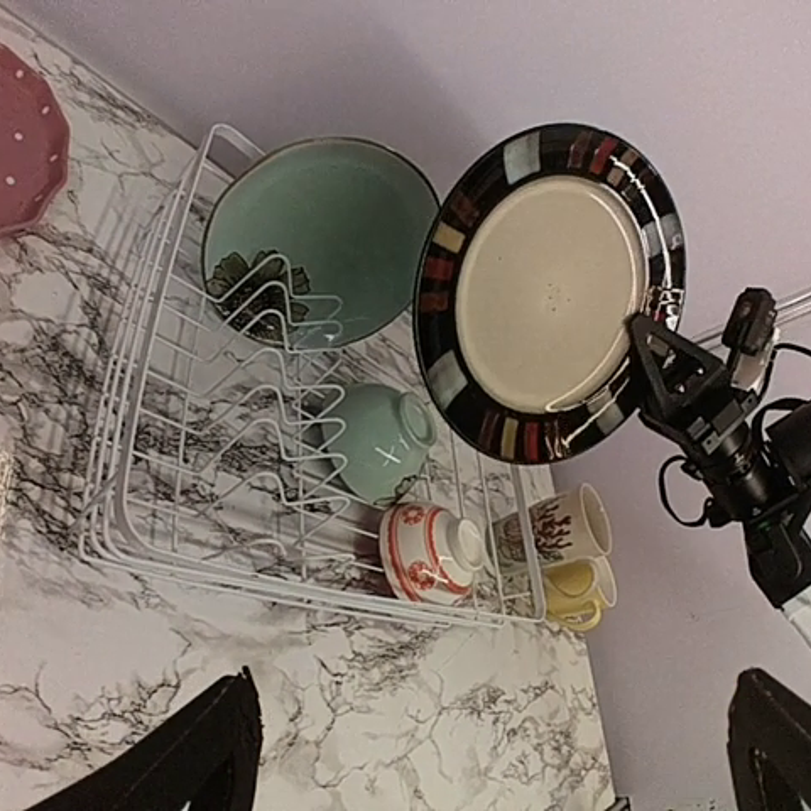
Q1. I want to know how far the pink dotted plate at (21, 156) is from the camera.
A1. 27.9 centimeters.

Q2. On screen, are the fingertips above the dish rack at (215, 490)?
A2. No.

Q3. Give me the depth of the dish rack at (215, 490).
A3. 37.6 centimeters.

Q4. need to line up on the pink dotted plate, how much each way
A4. Left: 33.0 centimeters, up: 13.8 centimeters.

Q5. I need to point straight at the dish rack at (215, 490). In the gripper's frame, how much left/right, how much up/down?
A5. Left: 19.8 centimeters, down: 11.8 centimeters.

